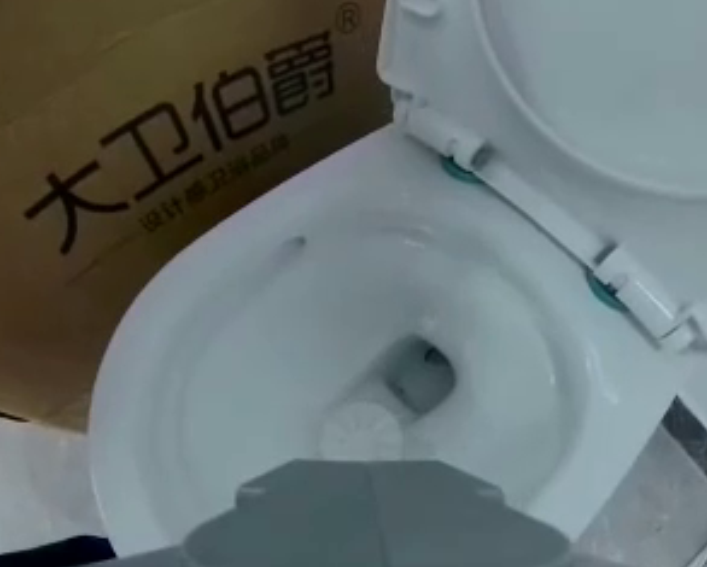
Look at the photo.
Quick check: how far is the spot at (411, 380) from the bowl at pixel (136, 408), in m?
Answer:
Roughly 0.338 m.
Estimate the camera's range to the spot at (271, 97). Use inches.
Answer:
Estimated at 14.6 in.
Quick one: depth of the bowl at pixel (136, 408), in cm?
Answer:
Depth: 23.7 cm.
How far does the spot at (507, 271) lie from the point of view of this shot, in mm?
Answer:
Estimated at 302 mm.
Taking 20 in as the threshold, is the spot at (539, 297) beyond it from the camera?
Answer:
nope
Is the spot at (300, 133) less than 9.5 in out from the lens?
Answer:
nope
